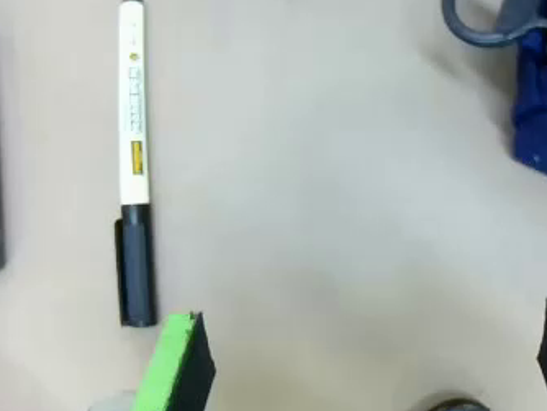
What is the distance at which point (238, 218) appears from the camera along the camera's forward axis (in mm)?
248

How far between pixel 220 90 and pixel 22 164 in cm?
9.4

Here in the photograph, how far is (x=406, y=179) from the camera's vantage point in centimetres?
24.8

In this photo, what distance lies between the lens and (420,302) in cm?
24.7

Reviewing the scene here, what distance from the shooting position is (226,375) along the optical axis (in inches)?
9.69

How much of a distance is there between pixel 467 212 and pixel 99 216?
15.8cm

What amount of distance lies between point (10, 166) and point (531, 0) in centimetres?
22.3

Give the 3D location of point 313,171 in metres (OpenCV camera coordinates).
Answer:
(0.017, -0.014, 0.248)

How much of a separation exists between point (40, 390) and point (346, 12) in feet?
0.708

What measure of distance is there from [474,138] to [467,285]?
0.212 feet

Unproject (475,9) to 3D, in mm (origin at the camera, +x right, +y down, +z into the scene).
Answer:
(91, -89, 250)

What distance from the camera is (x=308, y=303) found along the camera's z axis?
0.247m

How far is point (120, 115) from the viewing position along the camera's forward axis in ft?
0.808

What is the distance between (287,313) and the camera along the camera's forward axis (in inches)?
9.71

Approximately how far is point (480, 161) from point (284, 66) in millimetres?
95

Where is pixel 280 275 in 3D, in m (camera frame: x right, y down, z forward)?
(0.003, 0.029, 0.247)

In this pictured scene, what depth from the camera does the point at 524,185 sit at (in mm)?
248

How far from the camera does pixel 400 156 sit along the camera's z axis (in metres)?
0.249
